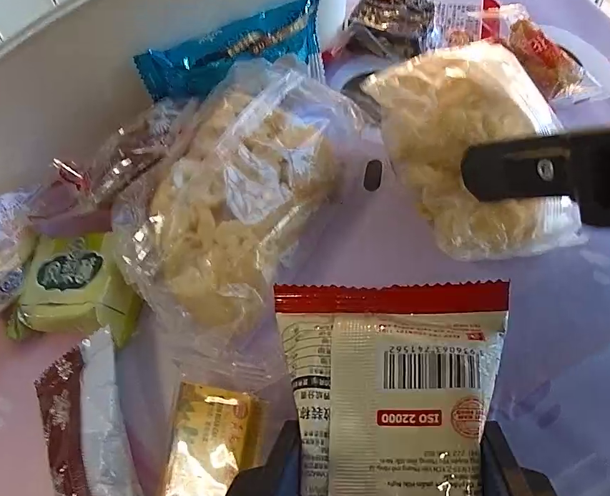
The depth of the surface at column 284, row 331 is 121mm.
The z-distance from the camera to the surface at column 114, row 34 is 147mm.
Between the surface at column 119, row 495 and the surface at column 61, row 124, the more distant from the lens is the surface at column 61, row 124.
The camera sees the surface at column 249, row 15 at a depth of 164mm.
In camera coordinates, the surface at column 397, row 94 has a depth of 131mm.
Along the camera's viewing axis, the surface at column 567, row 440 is 116mm out.
